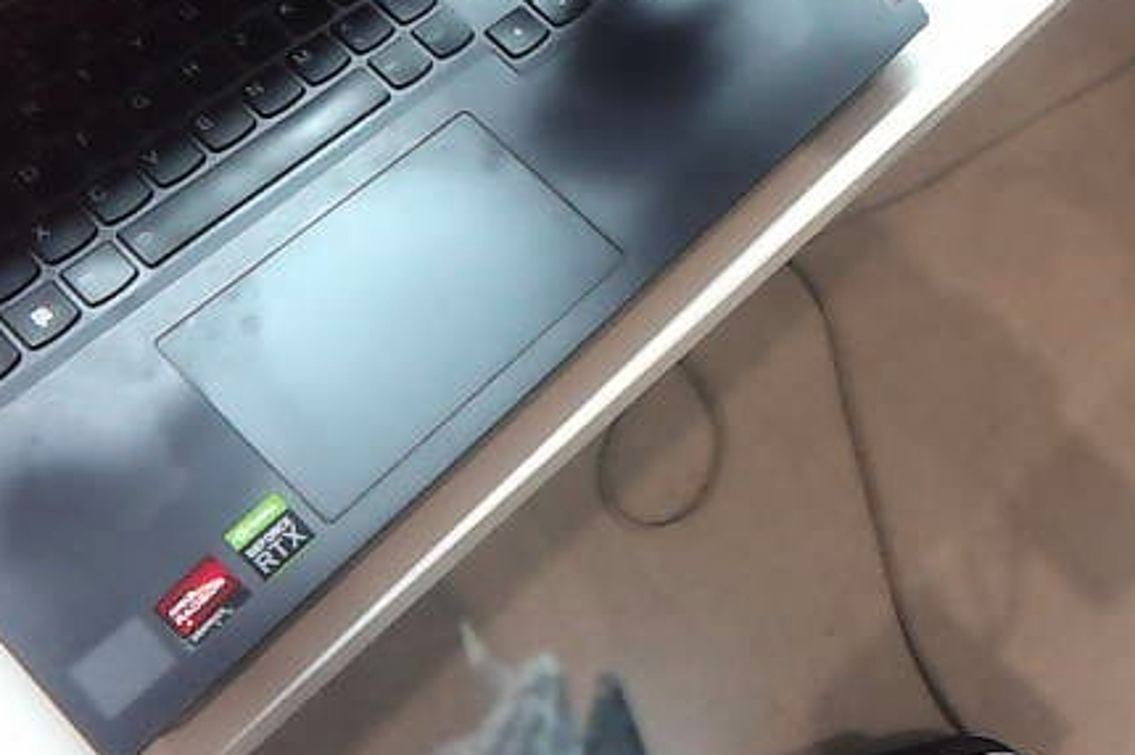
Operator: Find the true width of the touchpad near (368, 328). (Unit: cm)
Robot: 7.4 cm
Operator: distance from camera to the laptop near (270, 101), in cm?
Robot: It's roughly 39.0 cm from the lens.
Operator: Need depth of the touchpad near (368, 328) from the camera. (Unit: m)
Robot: Approximately 0.361 m.
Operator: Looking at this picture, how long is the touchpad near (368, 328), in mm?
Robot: That's around 120 mm.
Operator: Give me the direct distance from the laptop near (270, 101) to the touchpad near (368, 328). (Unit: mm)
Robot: It's about 87 mm.
